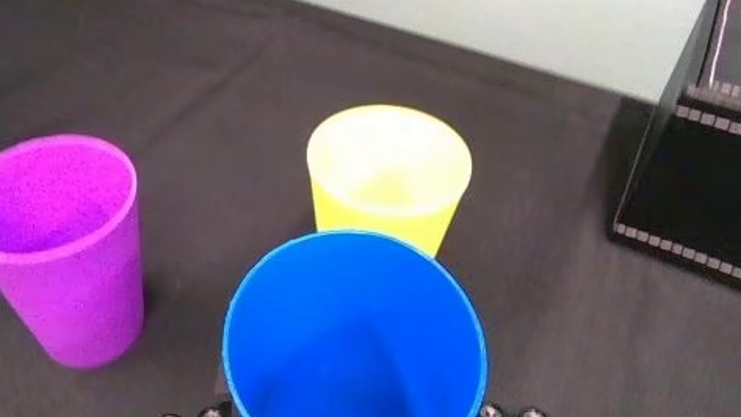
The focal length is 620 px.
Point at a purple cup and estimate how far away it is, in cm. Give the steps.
Pixel: (46, 212)
Edge pixels: (5, 149), (142, 325)
Span in pixels = √((142 − 5)² + (325 − 149)²) = 223 px
Real span ≈ 9.2 cm
Distance = focal length × real span ÷ span in pixels = 620 × 9.2 ÷ 223 = 25.6 cm
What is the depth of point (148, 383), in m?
0.257
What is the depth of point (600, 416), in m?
0.249
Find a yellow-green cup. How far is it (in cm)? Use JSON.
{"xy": [390, 168], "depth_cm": 27.7}
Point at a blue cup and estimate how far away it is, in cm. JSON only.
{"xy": [356, 356], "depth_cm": 18.1}
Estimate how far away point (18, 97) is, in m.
0.410
